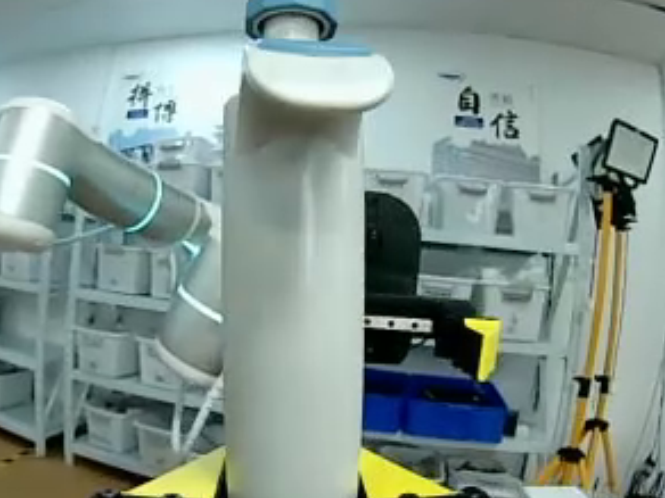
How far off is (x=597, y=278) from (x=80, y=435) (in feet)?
8.884

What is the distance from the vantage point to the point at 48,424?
2.228 meters

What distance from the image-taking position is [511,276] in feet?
5.917

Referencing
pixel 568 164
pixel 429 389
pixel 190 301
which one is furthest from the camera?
pixel 568 164

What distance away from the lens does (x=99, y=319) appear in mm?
2627

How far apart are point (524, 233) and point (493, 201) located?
189 millimetres

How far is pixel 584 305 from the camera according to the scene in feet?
5.678

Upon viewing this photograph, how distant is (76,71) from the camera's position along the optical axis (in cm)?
288.7

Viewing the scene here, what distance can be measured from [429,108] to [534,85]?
639 mm

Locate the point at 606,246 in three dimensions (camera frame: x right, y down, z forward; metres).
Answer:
(1.077, -0.024, 1.664)

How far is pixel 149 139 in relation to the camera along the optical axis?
8.974 feet

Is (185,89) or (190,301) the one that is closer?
(190,301)

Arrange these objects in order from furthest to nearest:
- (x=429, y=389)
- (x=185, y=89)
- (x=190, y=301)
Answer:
(x=185, y=89) > (x=429, y=389) > (x=190, y=301)

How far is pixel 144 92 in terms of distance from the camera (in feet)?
9.114

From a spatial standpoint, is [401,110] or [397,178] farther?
[401,110]

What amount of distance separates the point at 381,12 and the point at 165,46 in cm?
139.3

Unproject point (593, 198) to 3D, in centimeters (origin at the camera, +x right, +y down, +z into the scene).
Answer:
(110.6, -22.5, 181.6)

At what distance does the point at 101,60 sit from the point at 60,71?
37.8 centimetres

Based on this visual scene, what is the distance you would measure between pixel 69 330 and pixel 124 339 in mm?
320

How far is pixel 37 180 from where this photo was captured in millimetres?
468

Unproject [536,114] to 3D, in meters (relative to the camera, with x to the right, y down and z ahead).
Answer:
(1.135, -0.752, 2.429)

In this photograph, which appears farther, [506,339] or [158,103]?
[158,103]

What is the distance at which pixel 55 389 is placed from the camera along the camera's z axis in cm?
228.5
